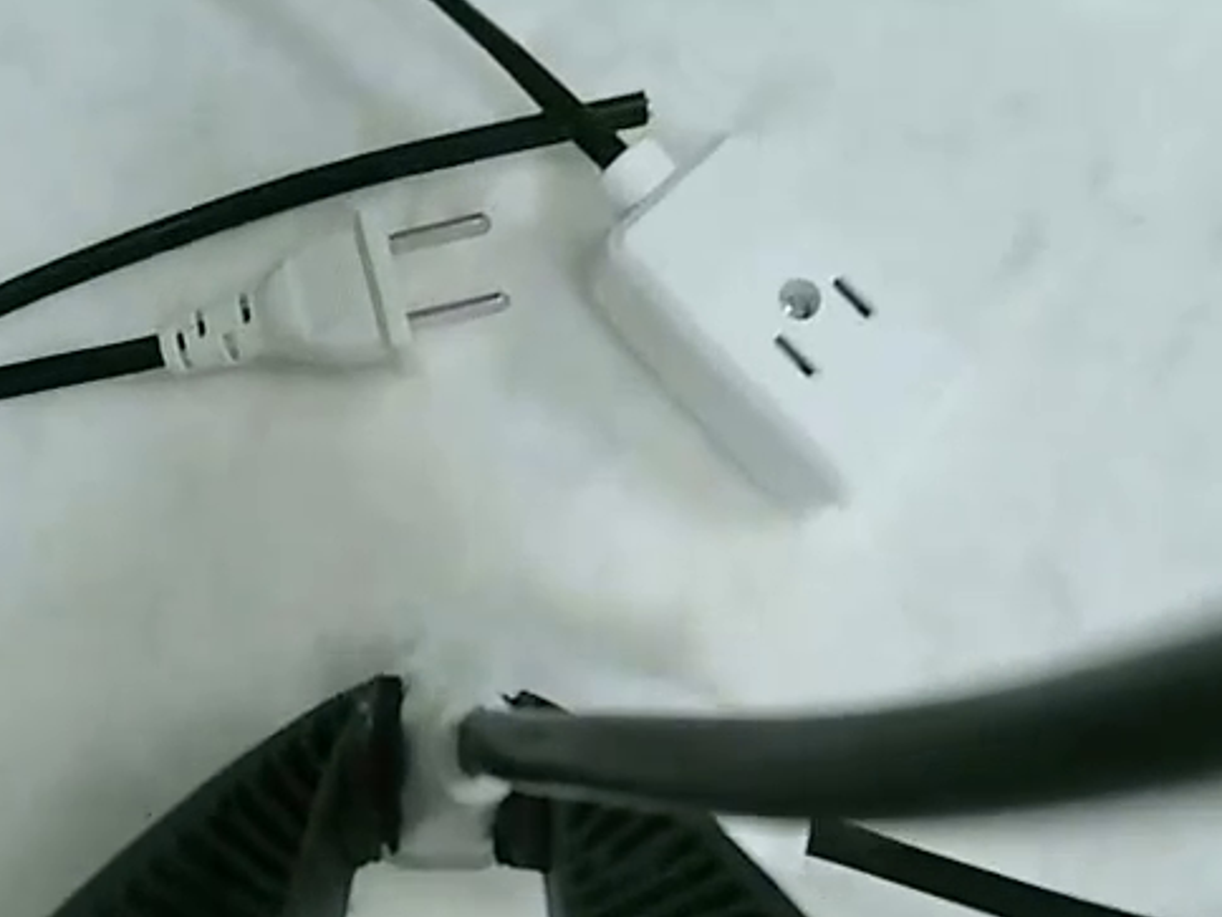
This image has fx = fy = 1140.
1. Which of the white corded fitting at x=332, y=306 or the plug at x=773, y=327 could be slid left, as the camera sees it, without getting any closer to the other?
the white corded fitting
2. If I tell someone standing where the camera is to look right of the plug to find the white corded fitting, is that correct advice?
no
